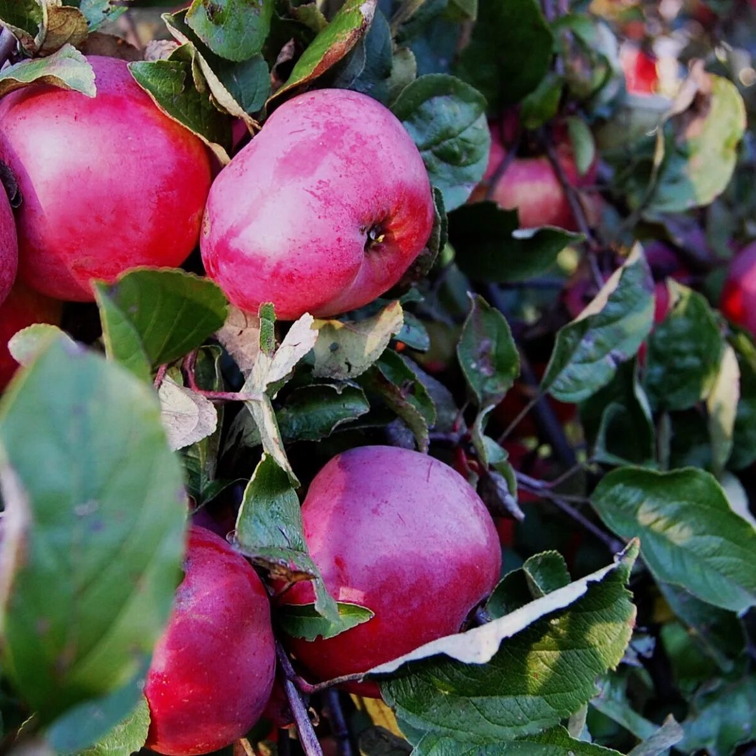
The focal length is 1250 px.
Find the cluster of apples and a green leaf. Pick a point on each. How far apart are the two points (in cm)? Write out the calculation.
Cluster of apples: pixel (75, 218), depth ≈ 36.8 cm
Green leaf: pixel (82, 526), depth ≈ 25.3 cm
Difference in the image plane ≈ 8.2 cm
Depth difference = 36.8 - 25.3 = 11.5 cm
Total distance = √(difference in the image plane² + depth difference²) = √(8.2² + 11.5²) = 14.1 cm
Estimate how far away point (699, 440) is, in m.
0.568
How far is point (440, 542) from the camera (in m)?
0.377
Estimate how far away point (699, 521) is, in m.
0.482
